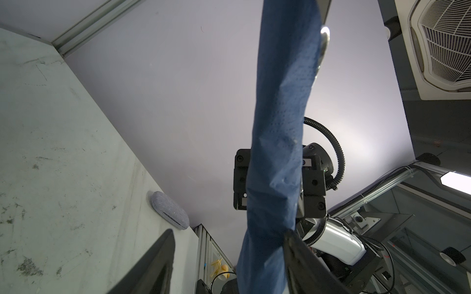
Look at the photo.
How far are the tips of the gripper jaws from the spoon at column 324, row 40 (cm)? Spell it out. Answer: ten centimetres
